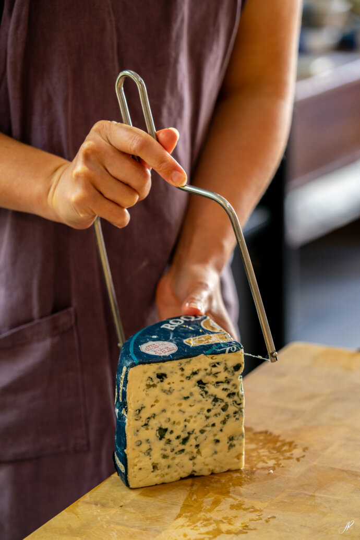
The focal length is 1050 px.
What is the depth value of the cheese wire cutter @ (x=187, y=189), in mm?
713 millimeters
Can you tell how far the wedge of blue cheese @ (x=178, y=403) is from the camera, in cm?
75.2 centimeters
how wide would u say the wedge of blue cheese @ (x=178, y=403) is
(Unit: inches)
3.6 inches
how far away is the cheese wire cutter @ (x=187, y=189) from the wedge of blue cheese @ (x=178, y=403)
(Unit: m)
0.155 meters
